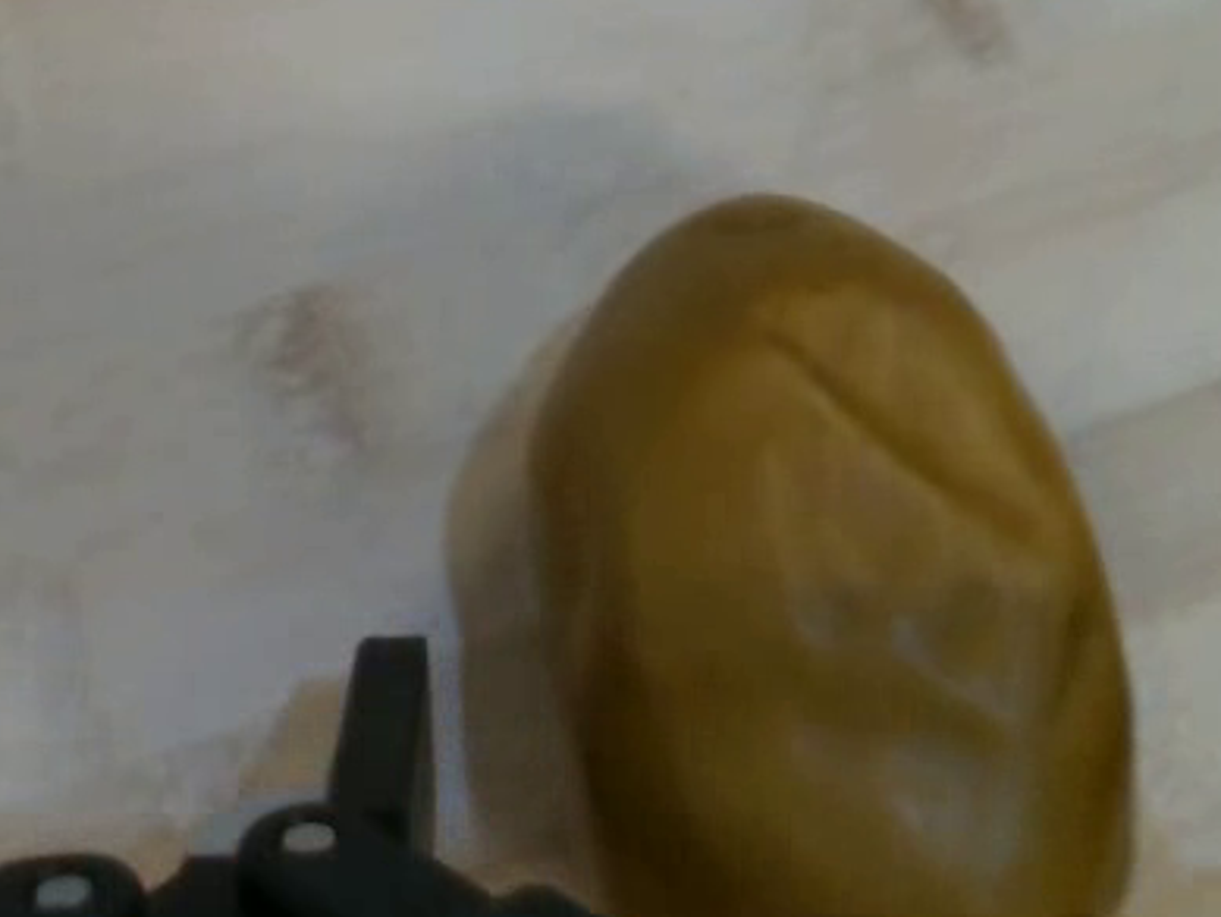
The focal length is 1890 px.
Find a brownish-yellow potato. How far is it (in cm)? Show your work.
Pixel: (836, 626)
Endpoints: (556, 656), (1094, 548)
Apparent size = √((1094 − 556)² + (656 − 548)²) = 549 px
True size ≈ 5.4 cm
Distance from the camera = focal length × true size ÷ apparent size = 1890 × 5.4 ÷ 549 = 18.6 cm
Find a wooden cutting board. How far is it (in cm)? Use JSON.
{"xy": [83, 108], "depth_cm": 24.2}
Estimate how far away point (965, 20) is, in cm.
25.5
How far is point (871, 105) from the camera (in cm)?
25.1
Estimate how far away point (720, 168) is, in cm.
24.7
